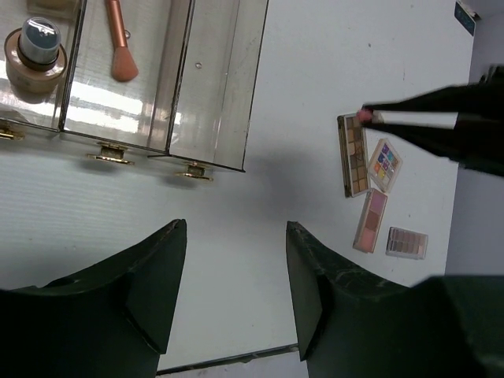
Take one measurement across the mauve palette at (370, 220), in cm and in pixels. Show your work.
Physical size ≈ 10.8 cm
Opposite edges: (362, 251), (378, 190)
Apparent size = √((378 - 362)² + (251 - 190)²) = 63 px
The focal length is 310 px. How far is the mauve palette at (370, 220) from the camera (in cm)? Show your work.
Distance = focal length × physical size / apparent size = 310 × 10.8 / 63 = 53.1 cm
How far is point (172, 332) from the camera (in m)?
0.34
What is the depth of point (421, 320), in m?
0.04
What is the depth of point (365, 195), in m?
0.52
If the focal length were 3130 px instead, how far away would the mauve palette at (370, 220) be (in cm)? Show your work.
Distance = focal length × physical size / apparent size = 3130 × 10.8 / 63 = 536.6 cm
